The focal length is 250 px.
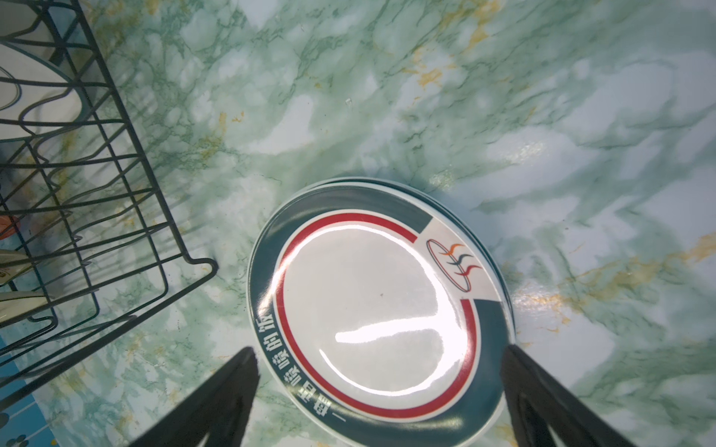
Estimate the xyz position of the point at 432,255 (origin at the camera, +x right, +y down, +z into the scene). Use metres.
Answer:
(0.032, 0.021, 0.147)

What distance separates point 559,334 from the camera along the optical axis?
5.94 inches

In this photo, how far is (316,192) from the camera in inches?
6.05

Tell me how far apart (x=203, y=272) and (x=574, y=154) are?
0.308m

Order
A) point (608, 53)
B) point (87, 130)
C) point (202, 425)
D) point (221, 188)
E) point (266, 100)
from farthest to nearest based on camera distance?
point (87, 130) → point (221, 188) → point (266, 100) → point (608, 53) → point (202, 425)

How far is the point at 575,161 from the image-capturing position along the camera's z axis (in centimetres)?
13.0

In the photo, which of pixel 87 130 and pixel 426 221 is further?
pixel 87 130

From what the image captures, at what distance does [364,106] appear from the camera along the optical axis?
0.524 feet

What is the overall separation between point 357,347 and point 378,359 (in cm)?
1.7

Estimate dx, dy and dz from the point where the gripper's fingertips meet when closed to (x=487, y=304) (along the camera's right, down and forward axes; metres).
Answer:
(0.060, -0.006, 0.041)

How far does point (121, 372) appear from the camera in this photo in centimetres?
34.5

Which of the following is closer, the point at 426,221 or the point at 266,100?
the point at 426,221

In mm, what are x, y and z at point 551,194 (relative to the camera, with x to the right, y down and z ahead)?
(94, -12, 137)

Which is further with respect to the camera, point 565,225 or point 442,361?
point 442,361

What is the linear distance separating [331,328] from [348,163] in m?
0.115

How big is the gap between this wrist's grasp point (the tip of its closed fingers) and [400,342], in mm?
87

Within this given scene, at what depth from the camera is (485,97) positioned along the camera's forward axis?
137 mm

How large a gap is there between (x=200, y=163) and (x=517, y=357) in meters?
0.255

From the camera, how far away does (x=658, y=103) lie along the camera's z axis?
115 millimetres

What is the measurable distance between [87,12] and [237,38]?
0.550 feet

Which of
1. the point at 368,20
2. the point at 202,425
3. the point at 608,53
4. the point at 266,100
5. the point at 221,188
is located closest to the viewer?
the point at 202,425

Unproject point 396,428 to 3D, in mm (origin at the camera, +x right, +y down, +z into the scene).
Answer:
(13, 144, 182)

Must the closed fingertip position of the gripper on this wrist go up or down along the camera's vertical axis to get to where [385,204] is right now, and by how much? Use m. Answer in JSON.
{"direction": "up", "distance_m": 0.057}

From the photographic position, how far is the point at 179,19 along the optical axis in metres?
0.191

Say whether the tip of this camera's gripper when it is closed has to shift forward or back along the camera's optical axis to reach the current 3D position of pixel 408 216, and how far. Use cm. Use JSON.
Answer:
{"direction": "forward", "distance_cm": 4.6}

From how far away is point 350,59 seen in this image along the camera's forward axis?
156 millimetres

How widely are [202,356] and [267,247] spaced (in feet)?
0.649
